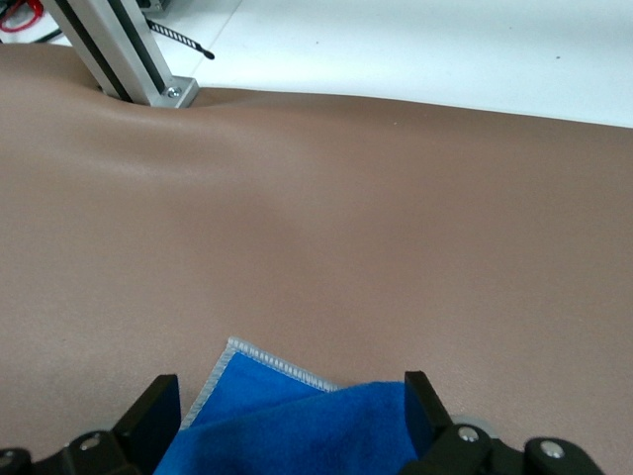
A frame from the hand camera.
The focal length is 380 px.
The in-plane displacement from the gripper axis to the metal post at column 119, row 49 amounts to 12.3 centimeters to the left and 17.5 centimeters up.
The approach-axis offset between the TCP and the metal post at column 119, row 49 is 11.3 centimeters.
